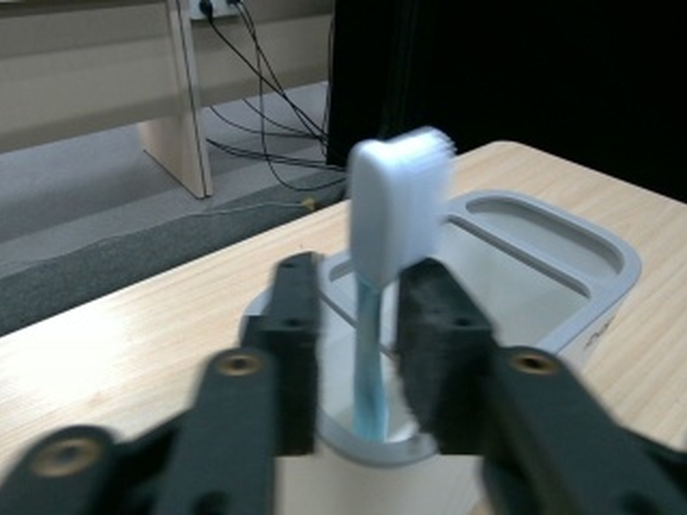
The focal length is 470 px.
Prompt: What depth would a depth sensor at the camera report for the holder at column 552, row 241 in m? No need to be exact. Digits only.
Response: 0.21

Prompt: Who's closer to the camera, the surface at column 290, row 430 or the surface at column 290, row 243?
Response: surface at column 290, row 430

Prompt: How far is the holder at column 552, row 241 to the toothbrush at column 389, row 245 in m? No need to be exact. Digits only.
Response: 0.14

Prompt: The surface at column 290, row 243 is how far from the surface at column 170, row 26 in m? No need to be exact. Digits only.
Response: 1.16

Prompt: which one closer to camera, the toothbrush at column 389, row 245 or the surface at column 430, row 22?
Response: toothbrush at column 389, row 245

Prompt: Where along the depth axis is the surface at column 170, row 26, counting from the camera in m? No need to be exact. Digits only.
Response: 1.25

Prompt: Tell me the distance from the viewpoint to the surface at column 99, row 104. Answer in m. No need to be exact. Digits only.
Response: 1.25

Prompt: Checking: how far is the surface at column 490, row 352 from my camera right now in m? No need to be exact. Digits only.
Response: 0.08

